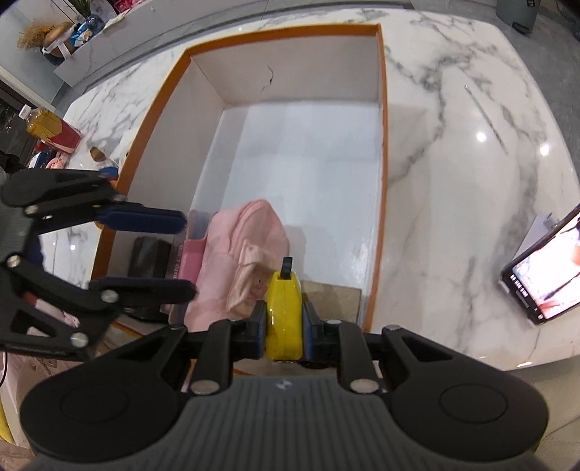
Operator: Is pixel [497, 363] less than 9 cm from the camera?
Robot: No
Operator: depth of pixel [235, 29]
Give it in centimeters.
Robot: 42.4 cm
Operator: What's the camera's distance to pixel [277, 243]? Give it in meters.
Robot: 0.231 m
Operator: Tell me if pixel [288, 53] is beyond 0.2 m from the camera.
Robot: Yes
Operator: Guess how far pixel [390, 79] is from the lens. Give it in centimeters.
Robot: 29.8 cm
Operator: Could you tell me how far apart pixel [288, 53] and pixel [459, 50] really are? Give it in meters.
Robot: 0.301 m
